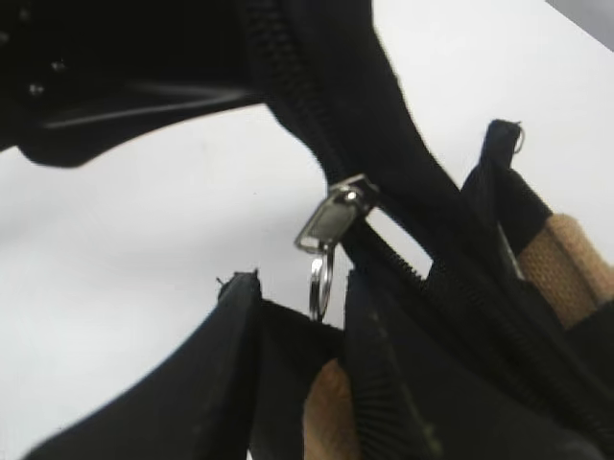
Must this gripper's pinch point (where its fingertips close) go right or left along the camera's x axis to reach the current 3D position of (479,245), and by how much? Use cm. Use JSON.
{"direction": "right", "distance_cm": 4.4}

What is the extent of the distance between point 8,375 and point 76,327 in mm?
53

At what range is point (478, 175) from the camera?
0.509ft

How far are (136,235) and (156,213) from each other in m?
0.023

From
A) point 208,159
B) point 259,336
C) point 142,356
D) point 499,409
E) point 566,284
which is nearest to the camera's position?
point 499,409

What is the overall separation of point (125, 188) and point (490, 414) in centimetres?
38.6

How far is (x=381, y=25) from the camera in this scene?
463 mm

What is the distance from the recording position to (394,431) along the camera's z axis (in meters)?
0.071

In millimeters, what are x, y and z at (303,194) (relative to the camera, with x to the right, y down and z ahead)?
(-4, -15, 376)

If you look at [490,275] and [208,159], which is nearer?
[490,275]

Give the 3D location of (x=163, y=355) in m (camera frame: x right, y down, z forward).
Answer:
(-0.100, 0.098, 0.324)

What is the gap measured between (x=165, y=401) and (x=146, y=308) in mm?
296

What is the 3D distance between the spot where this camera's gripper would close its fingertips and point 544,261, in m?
0.077

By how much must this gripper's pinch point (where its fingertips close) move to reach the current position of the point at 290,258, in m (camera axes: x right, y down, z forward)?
(-0.013, 0.008, 0.227)

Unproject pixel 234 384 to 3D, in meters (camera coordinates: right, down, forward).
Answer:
(-0.012, 0.029, 0.078)

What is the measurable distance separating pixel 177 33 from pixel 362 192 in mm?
53

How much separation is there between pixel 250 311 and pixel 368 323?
0.024 m

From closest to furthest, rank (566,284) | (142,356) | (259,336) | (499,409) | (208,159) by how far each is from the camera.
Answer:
(499,409), (259,336), (566,284), (142,356), (208,159)

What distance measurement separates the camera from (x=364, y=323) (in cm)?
9.5

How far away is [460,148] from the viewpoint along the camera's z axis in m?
0.378

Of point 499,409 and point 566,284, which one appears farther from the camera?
point 566,284

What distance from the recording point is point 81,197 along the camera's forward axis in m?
0.403

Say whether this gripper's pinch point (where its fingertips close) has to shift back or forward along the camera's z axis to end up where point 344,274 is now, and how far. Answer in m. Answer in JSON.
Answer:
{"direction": "forward", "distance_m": 0.220}

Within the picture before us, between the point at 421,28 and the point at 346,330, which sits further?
the point at 421,28

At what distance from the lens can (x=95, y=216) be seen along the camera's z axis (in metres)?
0.391

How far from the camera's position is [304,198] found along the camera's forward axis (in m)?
0.373

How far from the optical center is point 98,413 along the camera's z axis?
0.211ft
